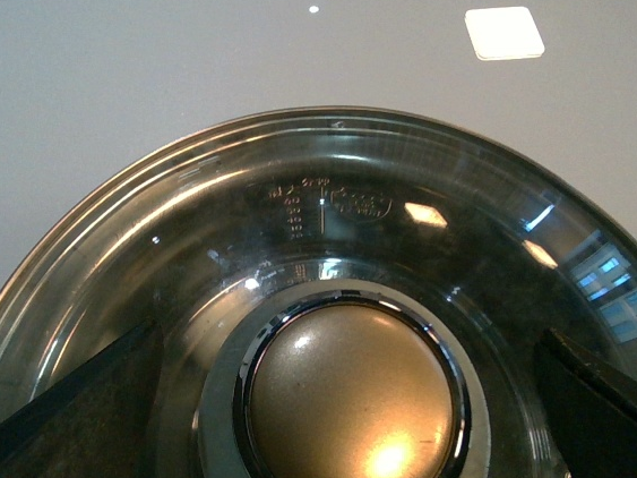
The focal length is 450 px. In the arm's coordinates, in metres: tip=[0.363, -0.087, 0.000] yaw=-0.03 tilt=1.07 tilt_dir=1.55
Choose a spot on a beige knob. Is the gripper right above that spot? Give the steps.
Beige knob: at (352, 412)
Where the gripper would land: (345, 338)
Offset right in the image: about 0.000 m
Offset up in the image: about -0.017 m
Image right, in the arm's axes = (cos(yaw), sin(yaw)) = (cos(-0.03), sin(-0.03)) = (1.000, -0.030)
Image up, in the arm's axes = (-sin(yaw), cos(yaw)) = (0.030, 1.000)
Move = offset right * image right + offset up * image up = 0.000 * (1.000, -0.030) + (-0.017) * (0.030, 1.000) = (-0.001, -0.017) m
Goal = tip + move = (0.363, -0.087) + (-0.001, -0.017) = (0.362, -0.104) m
Distance to move = sqrt((-0.001)^2 + (-0.017)^2) = 0.017 m
Lined up (within 0.02 m)? 0.017 < 0.02, so yes
